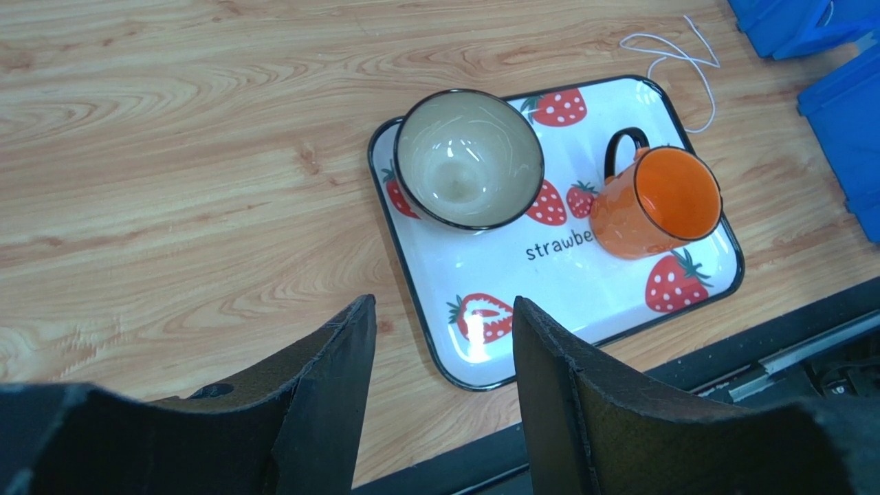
Determine the left-right offset of the white strawberry tray seen at (x=539, y=260) from the fingertips. Use millimetres. No need to be exact. Just the number. Positive means right.

90

How far apart are the fingertips and the grey ceramic bowl seen at (x=469, y=155) in millimetres? No need to be exact. Just the number.

302

Tell me the gap between the fingertips and the orange mug seen at (x=628, y=215). Use millimetres. No need to be exact. Just the number.

297

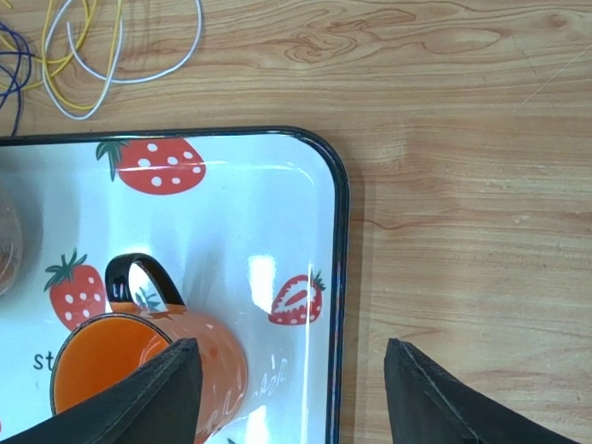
Determine the left-right offset of the orange mug seen at (x=119, y=339) from the fingertips. Use millimetres. No need to be exact. Just the number. Count right as positive.

-97

How far apart are the fingertips and the strawberry tray seen at (x=221, y=201) in millimetres? No need to be exact. Just the number.

231

